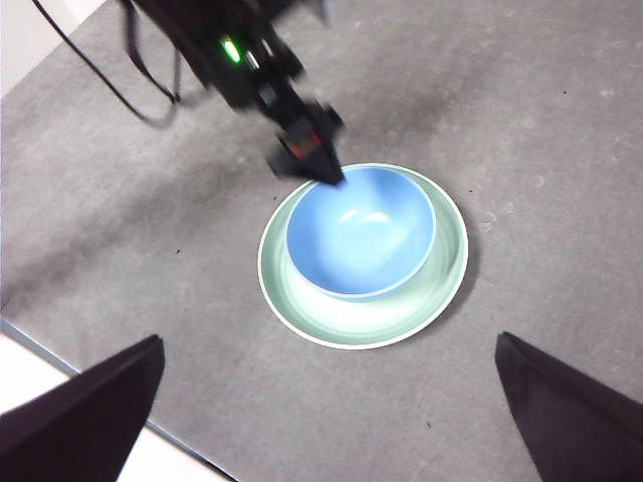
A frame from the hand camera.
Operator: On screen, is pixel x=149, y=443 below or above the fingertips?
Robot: below
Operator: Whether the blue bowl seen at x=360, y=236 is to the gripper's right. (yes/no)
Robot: yes
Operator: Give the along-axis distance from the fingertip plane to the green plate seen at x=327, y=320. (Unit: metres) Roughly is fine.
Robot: about 0.26 m
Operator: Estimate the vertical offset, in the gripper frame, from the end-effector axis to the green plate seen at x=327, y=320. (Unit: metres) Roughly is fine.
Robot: down 0.15 m
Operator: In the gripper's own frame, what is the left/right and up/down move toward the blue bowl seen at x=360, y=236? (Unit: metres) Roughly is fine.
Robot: right 0.03 m and down 0.09 m
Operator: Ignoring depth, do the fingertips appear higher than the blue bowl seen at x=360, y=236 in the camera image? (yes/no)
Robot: no
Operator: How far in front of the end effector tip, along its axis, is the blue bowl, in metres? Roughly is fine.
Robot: about 0.33 m
